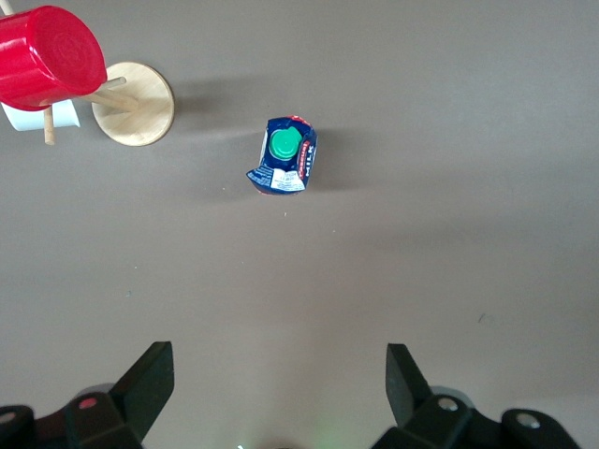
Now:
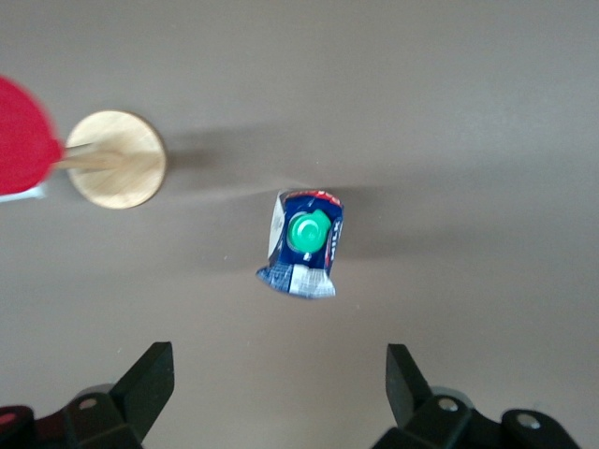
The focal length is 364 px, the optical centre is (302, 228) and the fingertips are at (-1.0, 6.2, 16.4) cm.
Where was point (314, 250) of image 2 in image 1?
[289, 157]
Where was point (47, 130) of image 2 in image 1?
[101, 56]
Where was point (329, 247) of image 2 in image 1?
[301, 156]
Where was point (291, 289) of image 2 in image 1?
[272, 186]
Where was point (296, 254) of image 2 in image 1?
[275, 160]
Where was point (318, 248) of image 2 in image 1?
[292, 155]
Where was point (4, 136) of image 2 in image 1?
[75, 52]
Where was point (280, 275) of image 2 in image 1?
[263, 176]
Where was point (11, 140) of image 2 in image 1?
[80, 55]
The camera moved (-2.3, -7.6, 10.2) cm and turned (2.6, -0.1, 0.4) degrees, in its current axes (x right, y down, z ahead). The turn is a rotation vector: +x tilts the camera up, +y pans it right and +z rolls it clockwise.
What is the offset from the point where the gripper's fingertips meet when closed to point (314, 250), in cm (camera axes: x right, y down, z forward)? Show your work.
Match in image 1: (289, 157)
Lens distortion: small
With the camera's turn undone = (289, 157) rotated by (-2.6, 0.1, -0.4) degrees = (289, 174)
Parallax in y = 174 - 250 = -76 px
Pixels from centre = 174 - 228 = -54 px
Depth = (focal length * move down - pixels from centre * move ahead) / parallax = (364 * (-7.6) - (-54) * 10.2) / (-76) = (-2766.4 - (-550.8)) / (-76) = -2215.6 / (-76) = 29.2 cm
Right of the camera = (x - centre x) * depth / focal length = (314 - 302) * 29.2 / 364 = 1.0 cm
Down from the camera = (y - centre y) * depth / focal length = (250 - 228) * 29.2 / 364 = 1.8 cm
From the fingertips = (right, down, depth) - fingertips = (1.0, 1.8, 29.2) - (-1.0, 6.2, 16.4) = (2.0, -4.4, 12.8) cm
Between the fingers? no
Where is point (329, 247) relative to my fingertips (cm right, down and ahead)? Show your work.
Match in image 1: (301, 156)
Lens distortion: small
With the camera's turn undone = (301, 156) rotated by (-2.6, 0.1, -0.4) degrees = (301, 173)
Parallax in y = 173 - 247 = -74 px
Pixels from centre = 173 - 228 = -55 px
Depth = (focal length * move down - pixels from centre * move ahead) / parallax = (364 * (-7.6) - (-55) * 10.2) / (-74) = (-2766.4 - (-561)) / (-74) = -2205.4 / (-74) = 29.8 cm
Right of the camera = (x - centre x) * depth / focal length = (329 - 302) * 29.8 / 364 = 2.2 cm
Down from the camera = (y - centre y) * depth / focal length = (247 - 228) * 29.8 / 364 = 1.6 cm
From the fingertips = (right, down, depth) - fingertips = (2.2, 1.6, 29.8) - (-1.0, 6.2, 16.4) = (3.2, -4.6, 13.4) cm
Between the fingers? no
